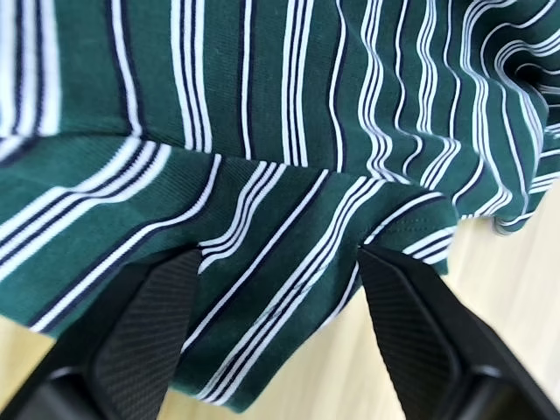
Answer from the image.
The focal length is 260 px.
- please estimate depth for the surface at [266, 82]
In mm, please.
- 106 mm
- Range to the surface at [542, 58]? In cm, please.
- 18.2 cm
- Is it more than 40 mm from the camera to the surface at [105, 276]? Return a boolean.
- true
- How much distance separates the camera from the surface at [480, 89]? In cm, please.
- 17.2 cm
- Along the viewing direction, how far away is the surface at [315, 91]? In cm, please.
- 11.8 cm
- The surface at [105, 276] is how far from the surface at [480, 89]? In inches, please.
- 9.1 in
